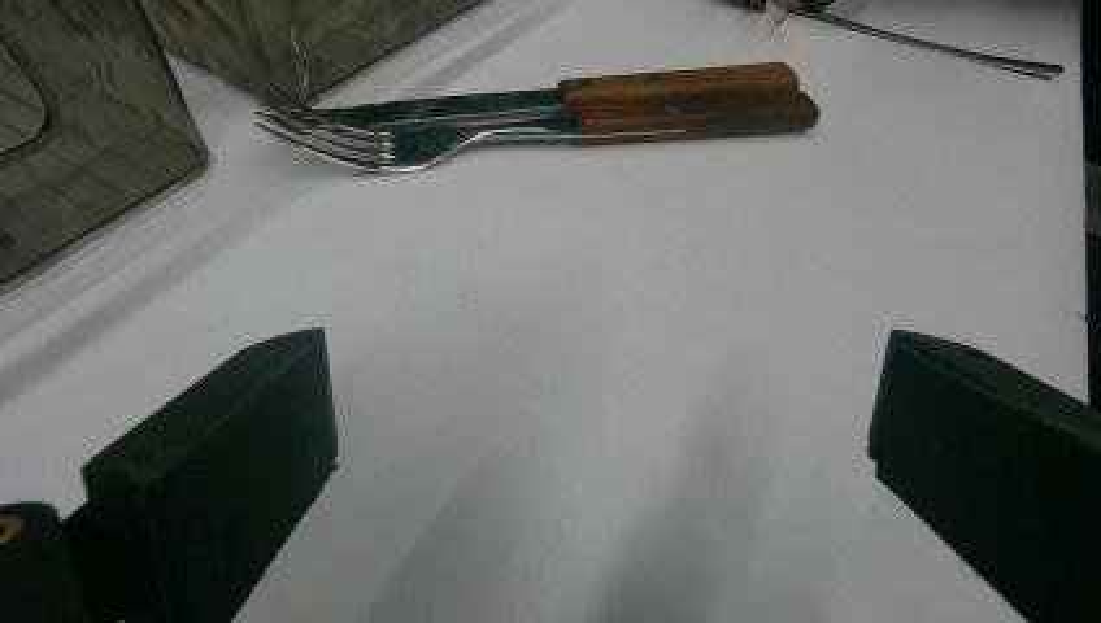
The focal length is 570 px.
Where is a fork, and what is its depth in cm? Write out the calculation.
Pixel: (395, 149)
Opposite edges: (276, 137), (808, 129)
Apparent size = √((808 - 276)² + (137 - 129)²) = 532 px
True size ≈ 19.9 cm
Depth = focal length × true size / apparent size = 570 × 19.9 / 532 = 21.3 cm
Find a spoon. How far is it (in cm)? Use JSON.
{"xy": [964, 55], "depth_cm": 28.2}
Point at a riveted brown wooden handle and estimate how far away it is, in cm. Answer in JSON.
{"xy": [769, 76], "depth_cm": 22.4}
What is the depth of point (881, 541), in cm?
13.1
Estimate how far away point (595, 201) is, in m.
0.193
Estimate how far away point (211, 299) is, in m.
0.155
